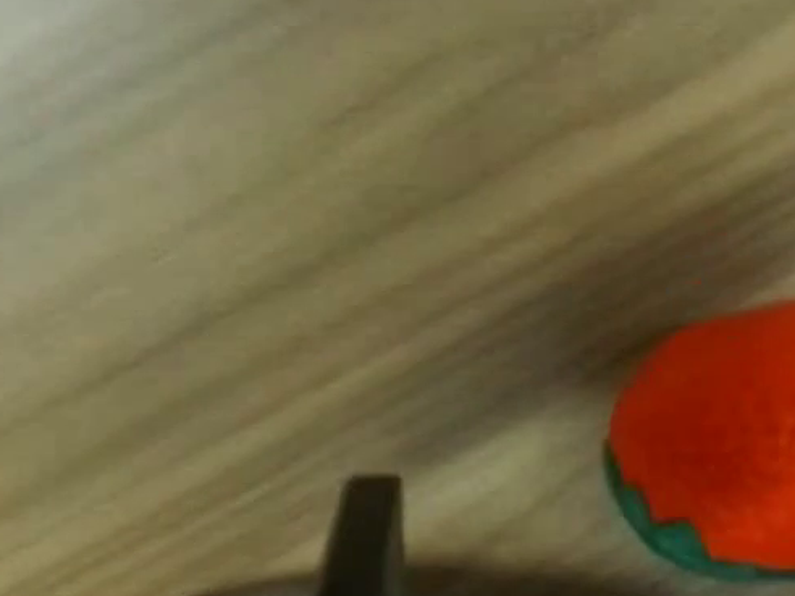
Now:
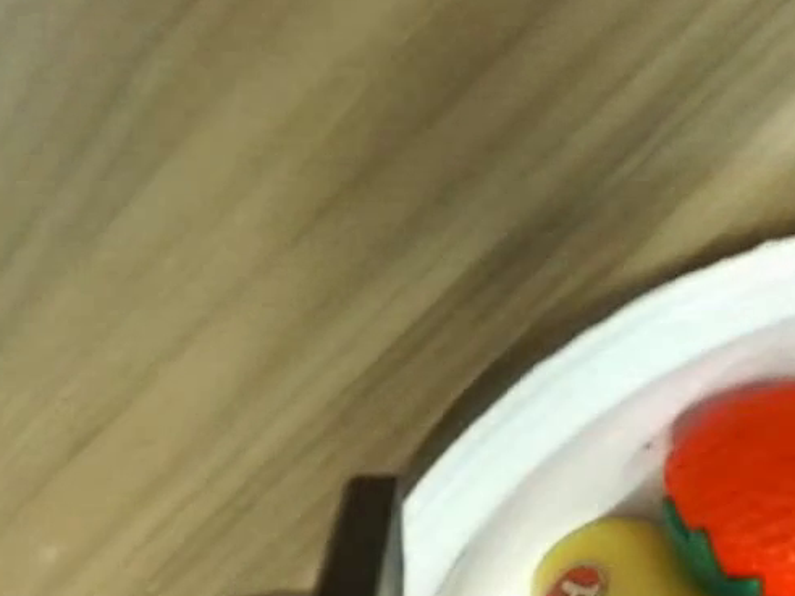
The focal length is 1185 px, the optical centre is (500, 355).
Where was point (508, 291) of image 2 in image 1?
[115, 578]
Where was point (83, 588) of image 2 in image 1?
out of view
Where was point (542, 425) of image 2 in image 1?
out of view
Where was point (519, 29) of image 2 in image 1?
[157, 343]
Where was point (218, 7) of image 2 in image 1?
out of view
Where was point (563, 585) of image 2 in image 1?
out of view
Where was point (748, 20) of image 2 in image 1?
[389, 391]
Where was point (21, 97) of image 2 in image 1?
out of view
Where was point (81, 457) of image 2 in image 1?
out of view
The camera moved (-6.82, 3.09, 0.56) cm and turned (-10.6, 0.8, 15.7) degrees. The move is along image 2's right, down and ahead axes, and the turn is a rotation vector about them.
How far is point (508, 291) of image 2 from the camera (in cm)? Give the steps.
Same point in image 1: (115, 578)
Lens distortion: small
Corrected for the turn = (115, 578) rotated by (10.6, -0.8, -15.7) degrees = (150, 455)
Shift in x = 150 − 508 = -358 px
Pixels from centre = 150 − 500 = -350 px
Depth = (focal length × move right − pixels from centre × move ahead) / shift = (1185 × (-6.82) − (-350) × 0.56) / (-358) = (-8081.7 − (-196)) / (-358) = -7885.7 / (-358) = 22.0 cm
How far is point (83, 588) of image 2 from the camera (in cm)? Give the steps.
Same point in image 1: out of view, so can't triangulate
Estimated depth ≈ 23.5 cm
